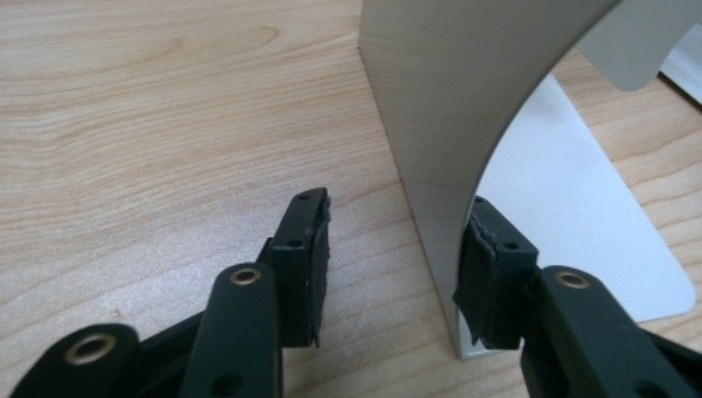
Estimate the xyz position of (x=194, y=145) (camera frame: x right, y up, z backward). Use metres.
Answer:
(-0.056, 0.019, -0.128)

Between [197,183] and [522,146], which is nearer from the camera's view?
[197,183]

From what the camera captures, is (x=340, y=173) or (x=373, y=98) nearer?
(x=340, y=173)

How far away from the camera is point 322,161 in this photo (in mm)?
129

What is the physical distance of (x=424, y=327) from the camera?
0.335ft

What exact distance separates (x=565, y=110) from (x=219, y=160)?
0.477 ft

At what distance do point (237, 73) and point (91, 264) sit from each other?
0.089 metres

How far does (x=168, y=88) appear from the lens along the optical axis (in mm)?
141

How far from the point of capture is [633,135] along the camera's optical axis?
153mm

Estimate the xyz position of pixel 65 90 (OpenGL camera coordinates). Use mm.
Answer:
(-109, 42, -136)

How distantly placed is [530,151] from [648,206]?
0.046 m

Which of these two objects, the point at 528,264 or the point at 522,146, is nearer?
the point at 528,264

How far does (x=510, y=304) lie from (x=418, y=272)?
43 mm

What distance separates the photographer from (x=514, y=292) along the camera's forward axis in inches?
2.69

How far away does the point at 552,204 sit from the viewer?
0.414ft

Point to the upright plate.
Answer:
[431, 106]

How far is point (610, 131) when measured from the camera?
152 mm

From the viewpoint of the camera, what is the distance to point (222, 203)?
0.384ft
